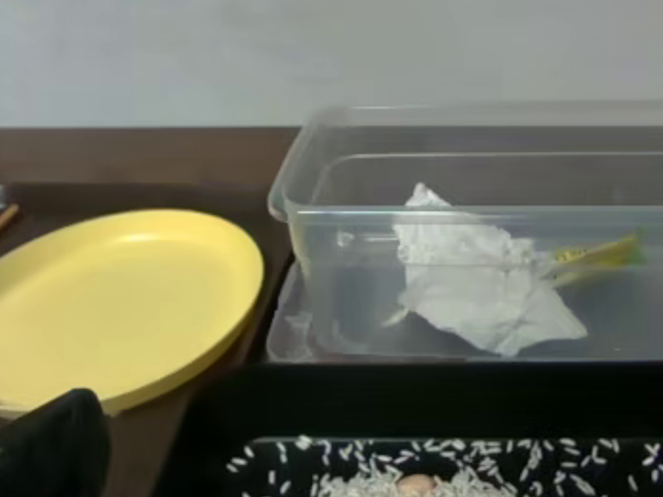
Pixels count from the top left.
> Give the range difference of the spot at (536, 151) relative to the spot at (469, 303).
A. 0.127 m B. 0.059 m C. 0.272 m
B
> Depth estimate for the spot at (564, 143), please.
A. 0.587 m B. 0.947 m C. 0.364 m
C
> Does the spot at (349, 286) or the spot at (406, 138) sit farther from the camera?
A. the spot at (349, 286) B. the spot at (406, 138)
B
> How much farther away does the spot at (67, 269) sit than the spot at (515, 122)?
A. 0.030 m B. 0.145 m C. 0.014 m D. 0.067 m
D
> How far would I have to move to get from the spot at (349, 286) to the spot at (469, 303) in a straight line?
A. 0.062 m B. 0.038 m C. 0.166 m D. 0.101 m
A
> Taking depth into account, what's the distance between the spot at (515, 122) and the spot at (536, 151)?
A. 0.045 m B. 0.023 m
B
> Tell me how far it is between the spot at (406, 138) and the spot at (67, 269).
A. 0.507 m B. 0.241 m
B
